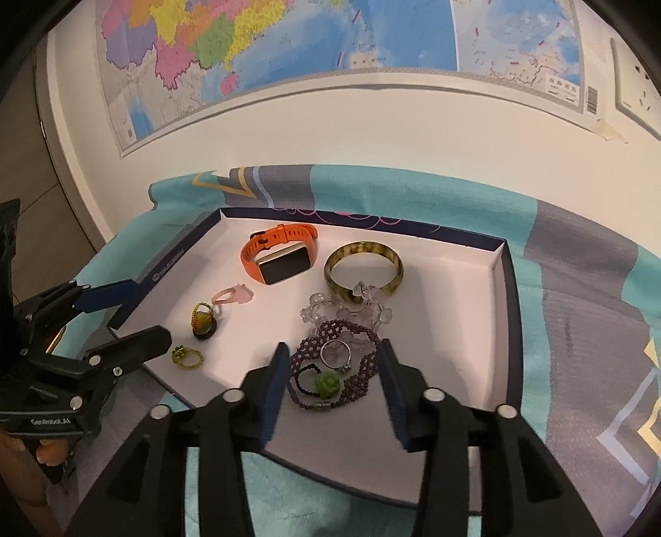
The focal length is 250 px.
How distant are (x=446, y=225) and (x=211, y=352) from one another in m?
0.25

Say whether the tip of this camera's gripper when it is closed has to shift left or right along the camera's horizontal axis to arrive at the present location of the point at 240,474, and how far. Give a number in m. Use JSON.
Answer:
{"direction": "left", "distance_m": 0.024}

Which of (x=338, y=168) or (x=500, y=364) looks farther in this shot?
(x=338, y=168)

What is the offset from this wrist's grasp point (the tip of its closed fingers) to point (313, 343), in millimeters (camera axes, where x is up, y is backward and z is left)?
(1, -24, 12)

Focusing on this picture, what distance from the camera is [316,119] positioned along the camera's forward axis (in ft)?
0.80

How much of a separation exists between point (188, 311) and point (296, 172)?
0.20 metres

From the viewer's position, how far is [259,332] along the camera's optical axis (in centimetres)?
17.5

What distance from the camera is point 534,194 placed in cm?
18.6

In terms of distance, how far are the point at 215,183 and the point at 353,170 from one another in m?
0.23

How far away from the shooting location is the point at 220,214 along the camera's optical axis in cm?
27.1

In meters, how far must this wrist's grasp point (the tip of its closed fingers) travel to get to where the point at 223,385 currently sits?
0.08

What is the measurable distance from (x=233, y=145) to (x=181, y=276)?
0.21 m

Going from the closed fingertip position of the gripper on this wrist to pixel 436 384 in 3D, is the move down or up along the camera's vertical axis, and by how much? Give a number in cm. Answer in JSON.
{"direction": "down", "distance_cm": 2.1}

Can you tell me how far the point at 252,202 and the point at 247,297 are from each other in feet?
0.67

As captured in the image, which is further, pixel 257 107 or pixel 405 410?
pixel 257 107

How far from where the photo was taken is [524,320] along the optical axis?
0.478 feet

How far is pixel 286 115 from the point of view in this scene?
25.1cm

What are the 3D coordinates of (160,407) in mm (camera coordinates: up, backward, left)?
(-41, -63, 57)

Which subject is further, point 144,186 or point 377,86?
point 144,186

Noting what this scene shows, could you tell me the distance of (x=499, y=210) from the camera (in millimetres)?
203

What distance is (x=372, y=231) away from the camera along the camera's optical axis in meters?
0.21

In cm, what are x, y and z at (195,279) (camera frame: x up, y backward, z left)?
(0.6, -22.8, 13.7)

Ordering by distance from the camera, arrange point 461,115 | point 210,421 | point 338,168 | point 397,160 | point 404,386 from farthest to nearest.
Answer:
point 338,168 > point 397,160 > point 461,115 > point 404,386 > point 210,421

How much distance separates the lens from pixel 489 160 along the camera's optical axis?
0.632 ft

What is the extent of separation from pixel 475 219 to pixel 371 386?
7.61 inches

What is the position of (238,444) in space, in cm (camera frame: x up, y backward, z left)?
(-4.7, -6.2, 2.8)

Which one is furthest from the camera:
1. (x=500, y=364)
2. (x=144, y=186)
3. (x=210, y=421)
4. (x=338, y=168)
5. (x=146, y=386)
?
(x=144, y=186)
